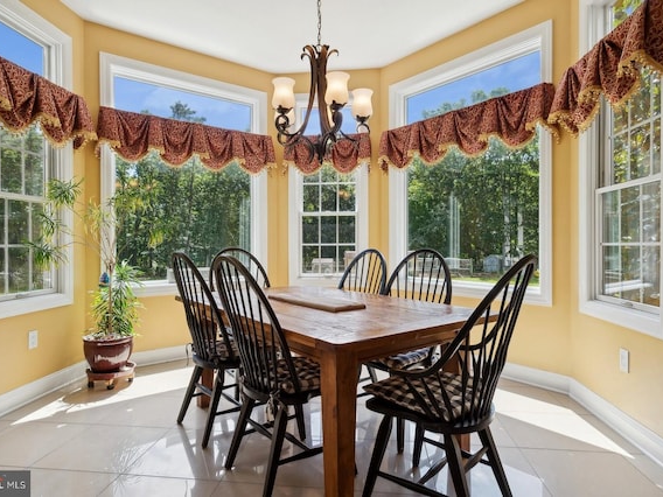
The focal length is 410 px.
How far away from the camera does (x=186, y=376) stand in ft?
11.1

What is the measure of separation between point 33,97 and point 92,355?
5.97ft

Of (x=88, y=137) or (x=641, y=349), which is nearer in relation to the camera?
(x=641, y=349)

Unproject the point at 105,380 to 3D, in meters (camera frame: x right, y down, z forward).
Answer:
(-1.67, 0.98, 3.01)

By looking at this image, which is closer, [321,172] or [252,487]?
[252,487]

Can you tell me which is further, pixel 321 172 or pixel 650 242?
pixel 321 172

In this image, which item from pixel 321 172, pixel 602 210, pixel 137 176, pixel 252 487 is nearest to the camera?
pixel 252 487

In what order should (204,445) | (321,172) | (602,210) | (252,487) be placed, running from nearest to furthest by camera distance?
1. (252,487)
2. (204,445)
3. (602,210)
4. (321,172)

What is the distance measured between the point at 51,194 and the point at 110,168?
29.0 inches

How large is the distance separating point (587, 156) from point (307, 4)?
7.56 ft

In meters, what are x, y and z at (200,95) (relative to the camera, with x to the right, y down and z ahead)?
(-1.30, -1.52, 4.05)

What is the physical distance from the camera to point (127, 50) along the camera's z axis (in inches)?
139

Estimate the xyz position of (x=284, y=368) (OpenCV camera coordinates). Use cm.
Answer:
(-23, 59, 202)

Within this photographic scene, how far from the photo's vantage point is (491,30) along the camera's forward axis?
3.41m

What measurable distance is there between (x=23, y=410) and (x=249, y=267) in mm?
2049

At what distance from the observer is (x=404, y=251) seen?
4.15m

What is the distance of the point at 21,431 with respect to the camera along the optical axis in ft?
7.83

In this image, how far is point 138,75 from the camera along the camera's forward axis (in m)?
3.65

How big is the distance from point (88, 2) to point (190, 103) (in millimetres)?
1118

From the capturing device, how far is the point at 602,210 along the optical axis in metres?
2.79

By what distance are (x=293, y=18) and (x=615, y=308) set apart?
10.2ft

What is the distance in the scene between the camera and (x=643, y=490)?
187 cm

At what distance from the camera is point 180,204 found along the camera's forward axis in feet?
12.9
